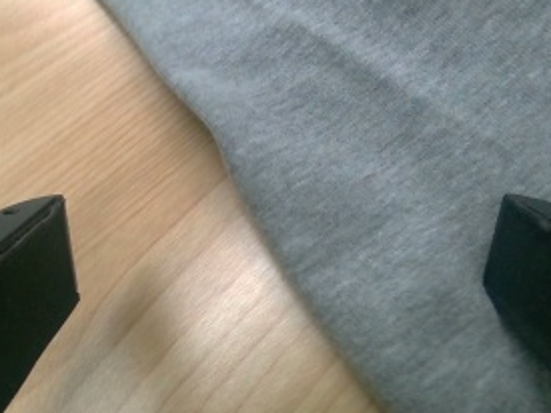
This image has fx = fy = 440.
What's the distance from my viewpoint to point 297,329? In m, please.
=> 0.102 metres
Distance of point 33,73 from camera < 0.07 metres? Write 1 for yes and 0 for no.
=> 0
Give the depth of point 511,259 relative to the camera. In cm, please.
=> 8.3 centimetres
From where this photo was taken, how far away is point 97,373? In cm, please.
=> 10.3 centimetres
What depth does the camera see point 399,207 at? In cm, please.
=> 9.7 centimetres
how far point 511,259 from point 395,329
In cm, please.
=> 2.5 centimetres
